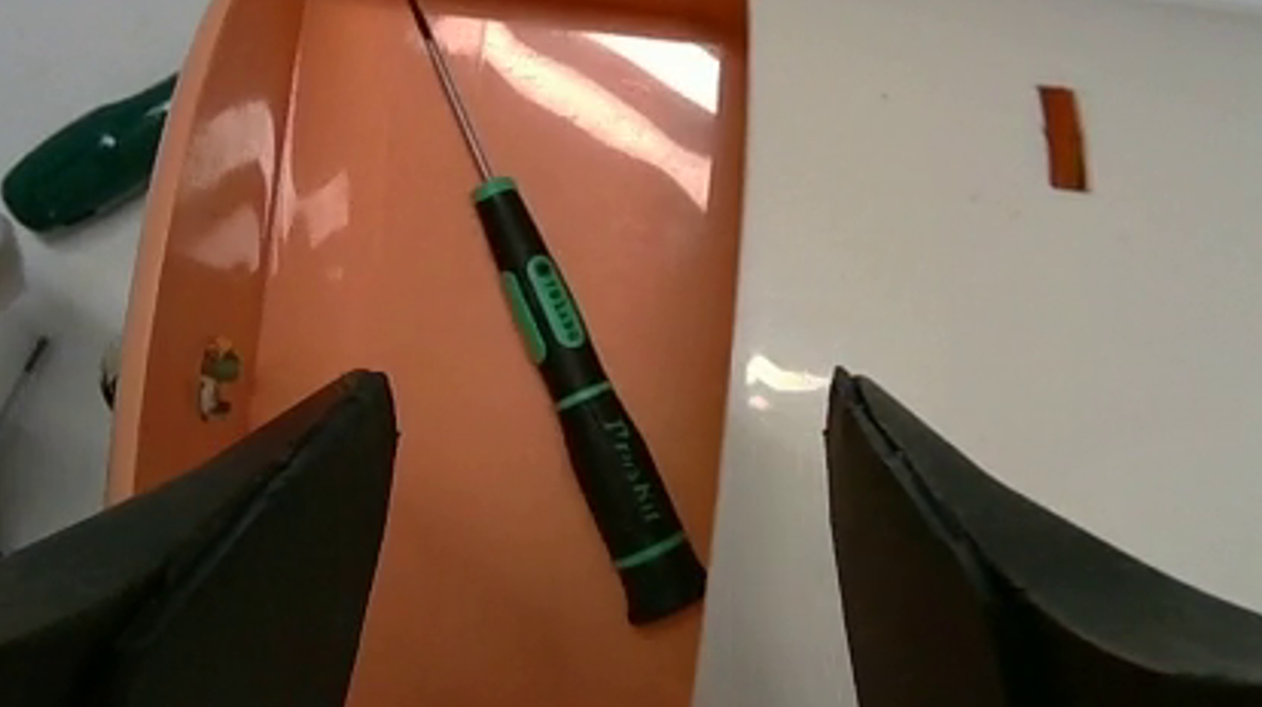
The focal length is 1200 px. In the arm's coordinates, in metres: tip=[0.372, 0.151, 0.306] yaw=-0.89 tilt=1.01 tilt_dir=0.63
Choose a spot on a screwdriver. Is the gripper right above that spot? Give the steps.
Screwdriver: pixel (635, 516)
Spot straight below the gripper: (596, 407)
Offset right in the image ≈ 0.009 m
Offset up in the image ≈ -0.023 m
Image right, in the arm's axes = (cos(yaw), sin(yaw)) = (cos(-0.89), sin(-0.89)) = (0.629, -0.777)
Image up, in the arm's axes = (-sin(yaw), cos(yaw)) = (0.777, 0.629)
Move = offset right × image right + offset up × image up = 0.009 × (0.629, -0.777) + (-0.023) × (0.777, 0.629) = (-0.012, -0.021) m
Goal = tip + move = (0.372, 0.151) + (-0.012, -0.021) = (0.360, 0.130) m
Distance to move = √((-0.012)² + (-0.021)²) = 0.024 m
Lined up (within 0.02 m)? 0.024 ≥ 0.02, so no
